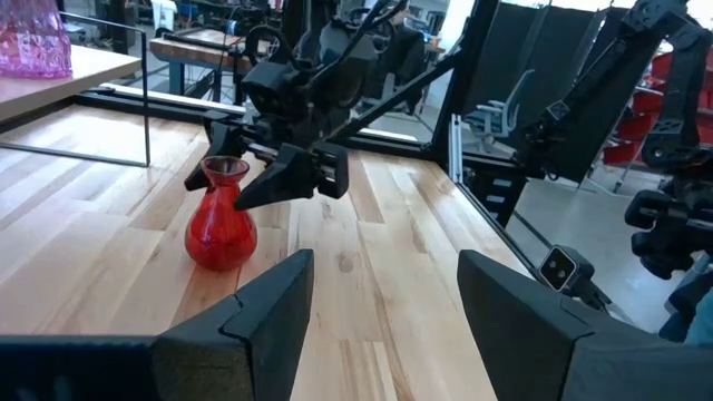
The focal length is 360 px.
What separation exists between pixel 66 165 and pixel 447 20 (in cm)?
382.5

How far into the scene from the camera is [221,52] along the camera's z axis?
5.469 ft

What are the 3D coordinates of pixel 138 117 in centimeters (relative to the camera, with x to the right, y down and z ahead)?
(-41.7, -16.4, 67.8)

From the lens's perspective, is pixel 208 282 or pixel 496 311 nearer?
pixel 496 311

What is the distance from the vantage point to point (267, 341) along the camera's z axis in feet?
0.220

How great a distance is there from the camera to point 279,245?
412mm

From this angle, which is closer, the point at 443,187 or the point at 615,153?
the point at 443,187

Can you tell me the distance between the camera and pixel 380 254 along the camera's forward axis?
43.9cm

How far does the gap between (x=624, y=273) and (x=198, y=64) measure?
2962mm

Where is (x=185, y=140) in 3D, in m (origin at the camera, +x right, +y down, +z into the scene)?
(-0.302, -0.109, 0.625)

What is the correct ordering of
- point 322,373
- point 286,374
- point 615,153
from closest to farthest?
point 286,374 → point 322,373 → point 615,153

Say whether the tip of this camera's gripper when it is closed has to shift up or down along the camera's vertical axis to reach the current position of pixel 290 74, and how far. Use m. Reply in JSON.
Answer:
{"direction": "up", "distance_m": 0.145}

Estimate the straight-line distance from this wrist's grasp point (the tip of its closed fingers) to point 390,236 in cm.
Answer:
37.6

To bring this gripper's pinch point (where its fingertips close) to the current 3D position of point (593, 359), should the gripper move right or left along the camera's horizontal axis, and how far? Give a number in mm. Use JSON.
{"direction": "right", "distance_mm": 26}

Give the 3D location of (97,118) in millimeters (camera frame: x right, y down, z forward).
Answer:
(-461, -150, 629)

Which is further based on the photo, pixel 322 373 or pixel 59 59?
pixel 59 59

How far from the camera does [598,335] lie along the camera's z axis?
0.193 feet

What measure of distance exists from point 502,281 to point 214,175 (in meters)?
0.291

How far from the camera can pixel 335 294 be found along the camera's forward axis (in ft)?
1.179

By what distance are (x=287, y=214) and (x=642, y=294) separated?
2704 mm

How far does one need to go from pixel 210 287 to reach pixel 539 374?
31.7 centimetres

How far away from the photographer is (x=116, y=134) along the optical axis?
589 millimetres

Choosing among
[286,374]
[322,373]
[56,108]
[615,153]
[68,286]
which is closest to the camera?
[286,374]

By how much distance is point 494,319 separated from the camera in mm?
86

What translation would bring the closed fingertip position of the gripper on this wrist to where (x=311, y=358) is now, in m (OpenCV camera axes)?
(-0.048, 0.104, 0.178)

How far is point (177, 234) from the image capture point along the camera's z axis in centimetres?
39.2

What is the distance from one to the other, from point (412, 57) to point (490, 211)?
230.8cm
